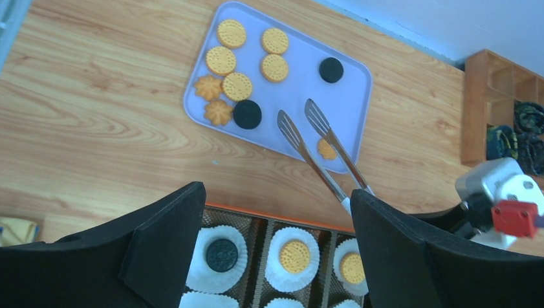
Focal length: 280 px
| larger camera distance the cookies @ (237, 86) or the bench @ (96, 128) | The cookies |
| the lavender tray @ (351, 89) camera distance | 20.6 inches |
| 3D dist the bench @ (96, 128) to the surface at (139, 159) | 2.7 inches |
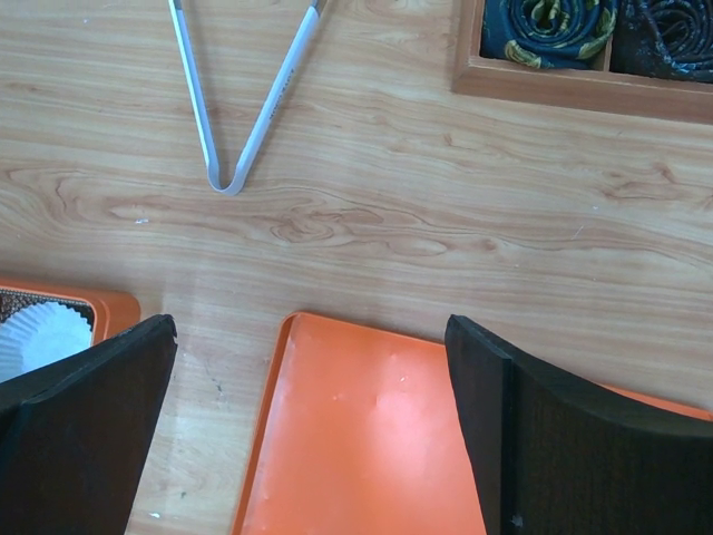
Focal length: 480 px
| larger camera distance the surface at (593, 464) or the flat orange tray @ (361, 435) | The flat orange tray @ (361, 435) |
| the surface at (319, 347) camera distance | 13.9 inches |
| 3D dist the surface at (319, 347) to the flat orange tray @ (361, 435) | 2.8 inches |
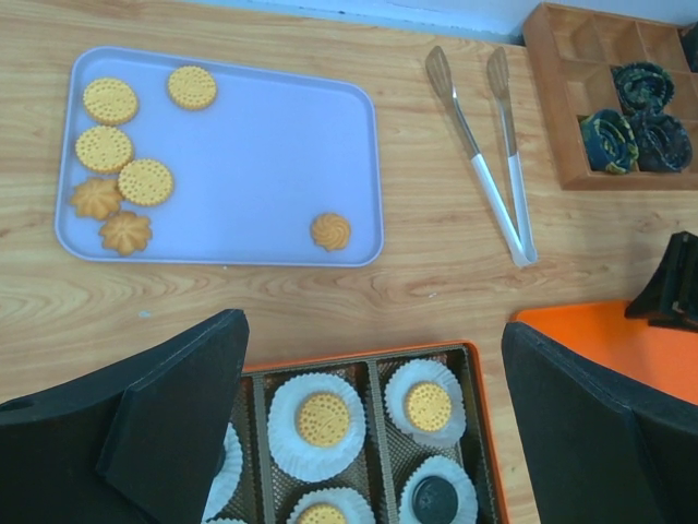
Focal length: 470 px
| larger camera distance the lilac tray @ (264, 164) or the surface at (576, 51) | The surface at (576, 51) |
| the surface at (240, 51) camera distance | 21.1 inches |
| 3D dist the surface at (576, 51) to the lilac tray @ (264, 164) | 20.1 inches |
